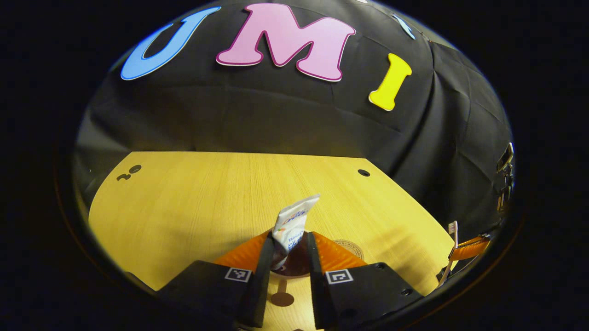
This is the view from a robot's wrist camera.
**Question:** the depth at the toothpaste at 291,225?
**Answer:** The depth is 131 mm.

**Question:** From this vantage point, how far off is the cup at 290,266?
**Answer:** It's roughly 134 mm from the lens.

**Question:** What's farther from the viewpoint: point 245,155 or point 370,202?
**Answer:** The more distant is point 245,155.

